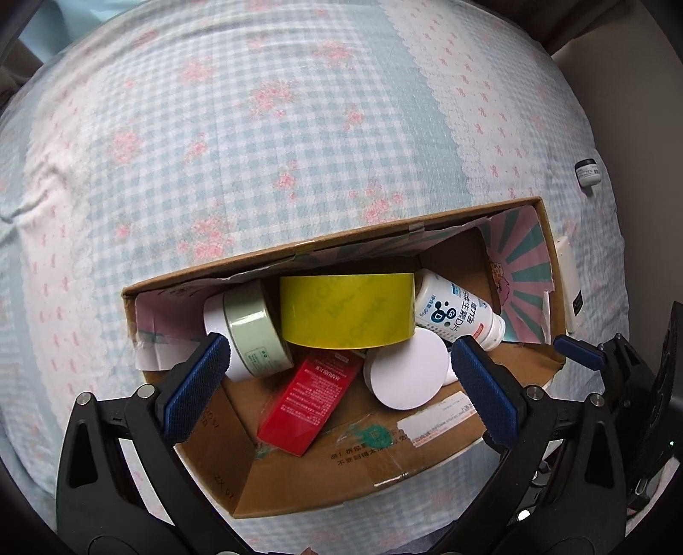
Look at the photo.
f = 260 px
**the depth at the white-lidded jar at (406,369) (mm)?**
184 millimetres

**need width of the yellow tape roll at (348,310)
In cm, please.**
4.2 centimetres

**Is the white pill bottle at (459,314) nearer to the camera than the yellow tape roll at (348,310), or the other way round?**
the yellow tape roll

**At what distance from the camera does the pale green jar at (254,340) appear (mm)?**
147 millimetres

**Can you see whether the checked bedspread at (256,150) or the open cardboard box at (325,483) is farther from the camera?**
the checked bedspread

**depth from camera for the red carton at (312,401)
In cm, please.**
17.8 centimetres

